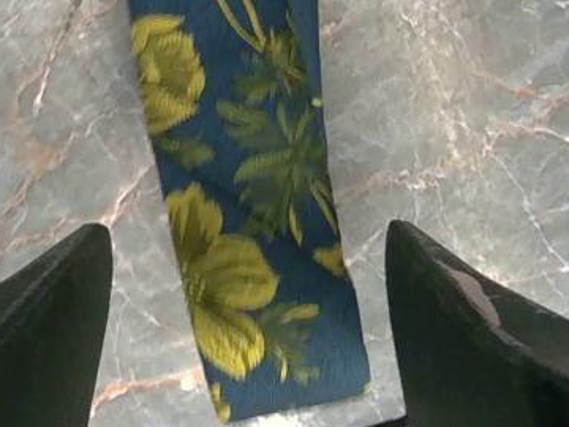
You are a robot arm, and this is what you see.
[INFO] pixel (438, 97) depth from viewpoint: 190 mm
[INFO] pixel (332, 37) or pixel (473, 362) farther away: Pixel (332, 37)
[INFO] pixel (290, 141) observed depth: 167 mm
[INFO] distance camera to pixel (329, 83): 185 mm
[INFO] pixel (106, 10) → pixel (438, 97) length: 93 mm
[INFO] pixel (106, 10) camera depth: 170 mm
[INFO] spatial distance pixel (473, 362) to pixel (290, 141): 89 mm
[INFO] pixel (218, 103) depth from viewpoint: 163 mm
